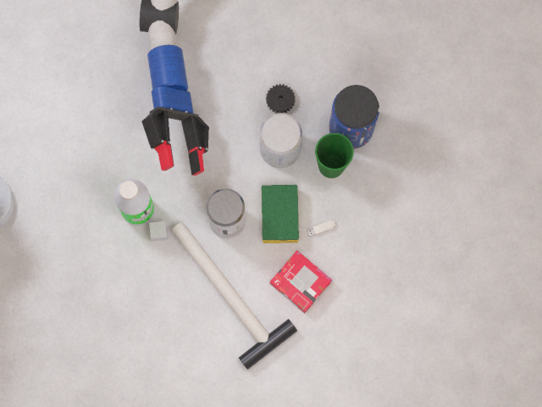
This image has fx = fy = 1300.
> What's the distance from my viewpoint to the hammer at x=235, y=302 in meters?
2.27 m
> Estimate, in the real 3D scene, the distance from the hammer at x=235, y=302 to the block at x=158, y=231. [meters]
0.19 m
> dist the cup at x=334, y=154 to the surface at x=166, y=97 in meters?
0.32 m
> Tell me how far into the scene the surface at x=61, y=170 sits, measured from the camera. [meters]
2.35 m
